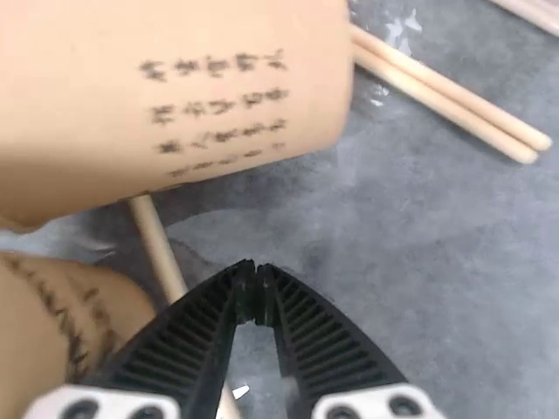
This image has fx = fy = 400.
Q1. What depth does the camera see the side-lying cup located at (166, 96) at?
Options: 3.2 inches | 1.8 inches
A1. 3.2 inches

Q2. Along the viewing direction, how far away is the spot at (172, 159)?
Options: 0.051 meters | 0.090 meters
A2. 0.090 meters

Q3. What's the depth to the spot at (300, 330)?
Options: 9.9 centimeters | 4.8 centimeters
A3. 9.9 centimeters

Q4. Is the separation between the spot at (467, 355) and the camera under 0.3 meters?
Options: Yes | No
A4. Yes

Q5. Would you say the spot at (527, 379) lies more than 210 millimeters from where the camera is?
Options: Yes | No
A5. No

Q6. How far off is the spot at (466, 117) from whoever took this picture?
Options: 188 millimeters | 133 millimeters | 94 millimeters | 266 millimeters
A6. 133 millimeters

